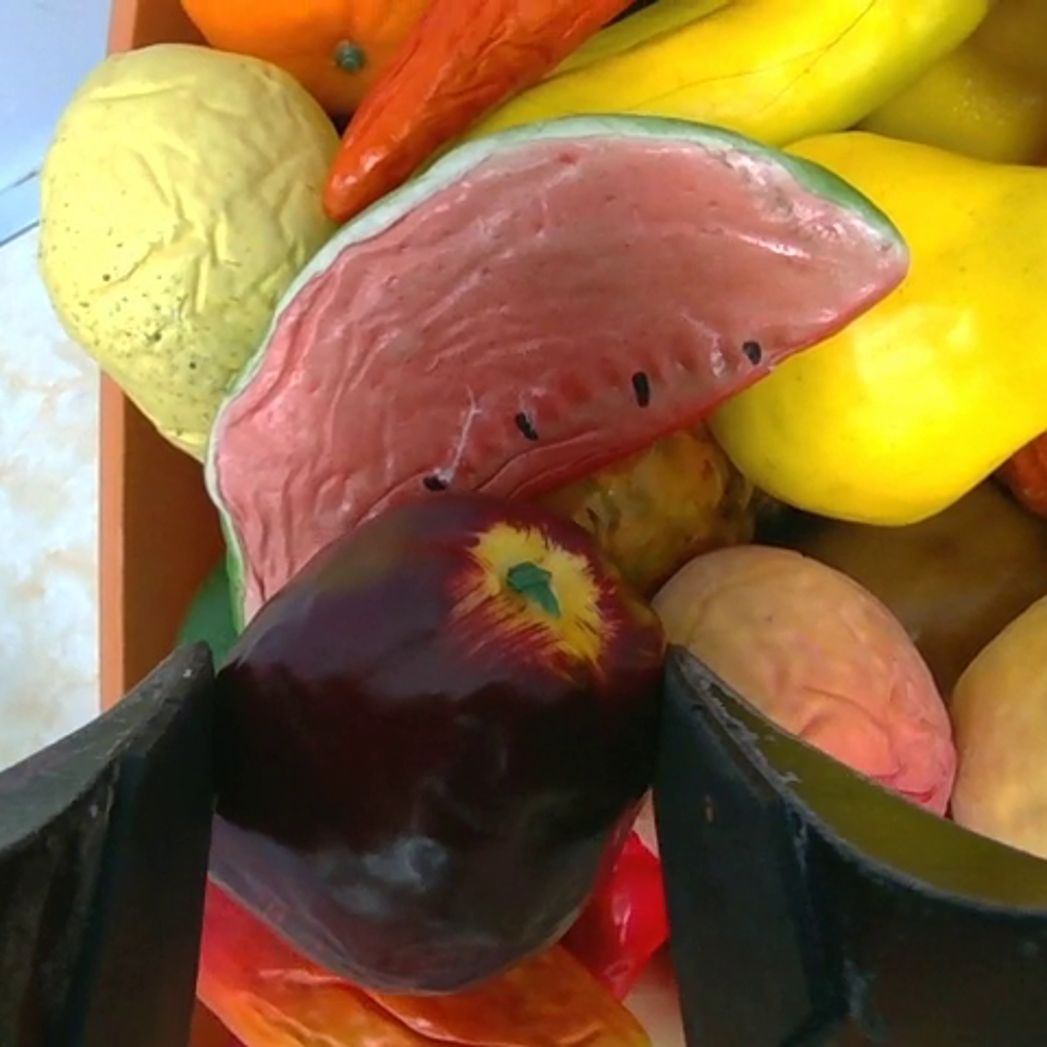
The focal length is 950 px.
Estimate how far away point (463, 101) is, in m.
0.18
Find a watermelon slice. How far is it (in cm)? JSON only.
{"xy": [570, 289], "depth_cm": 15.5}
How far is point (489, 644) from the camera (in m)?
0.12
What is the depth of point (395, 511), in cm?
13.9
